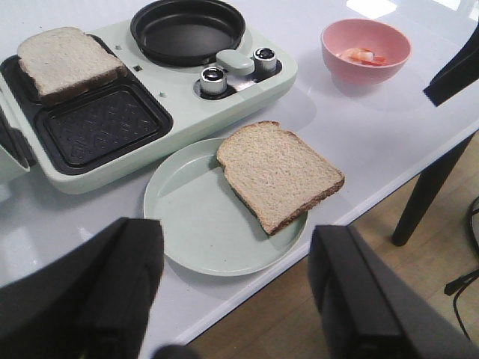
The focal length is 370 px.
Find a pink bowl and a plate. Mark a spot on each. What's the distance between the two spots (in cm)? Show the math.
Pink bowl: pixel (346, 34), depth ≈ 60.3 cm
Plate: pixel (213, 235), depth ≈ 39.9 cm
Offset across the image ≈ 35.4 cm
Depth offset = 60.3 - 39.9 = 20.4 cm
Distance = √(offset across the image² + depth offset²) = √(35.4² + 20.4²) = 40.9 cm
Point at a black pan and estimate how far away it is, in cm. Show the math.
Pixel: (177, 33)
Edge pixels: (132, 33), (243, 33)
Apparent size = 243 - 132 = 111 px
Actual size ≈ 15.9 cm
Depth = focal length × actual size / apparent size = 370 × 15.9 / 111 = 53.0 cm
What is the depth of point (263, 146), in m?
0.448
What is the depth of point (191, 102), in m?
0.455
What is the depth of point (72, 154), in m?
0.402
